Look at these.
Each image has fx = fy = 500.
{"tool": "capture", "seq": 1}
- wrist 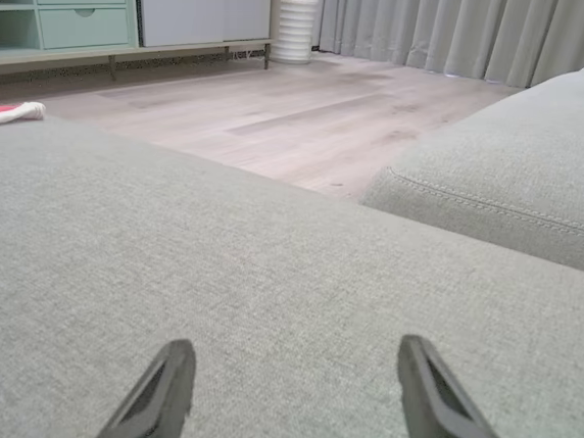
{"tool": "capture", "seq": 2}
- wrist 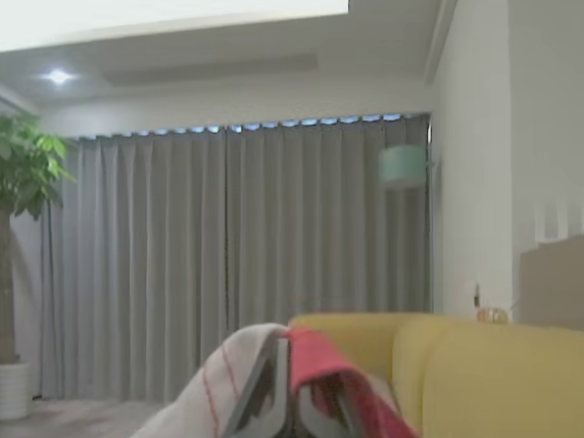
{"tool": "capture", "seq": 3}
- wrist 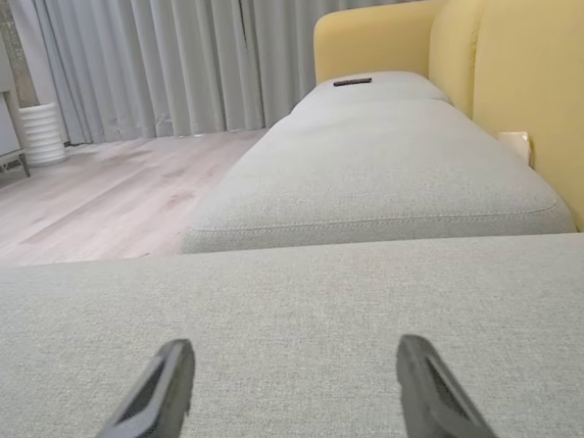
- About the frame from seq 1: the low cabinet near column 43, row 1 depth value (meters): 2.05
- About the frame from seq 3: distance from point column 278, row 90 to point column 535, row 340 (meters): 3.80
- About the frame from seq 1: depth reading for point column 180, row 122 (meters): 1.98
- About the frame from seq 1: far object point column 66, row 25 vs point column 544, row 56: point column 544, row 56
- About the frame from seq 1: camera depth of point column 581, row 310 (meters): 0.21
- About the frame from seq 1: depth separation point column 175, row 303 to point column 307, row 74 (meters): 3.02
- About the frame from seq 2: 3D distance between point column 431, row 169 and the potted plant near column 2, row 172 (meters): 2.83
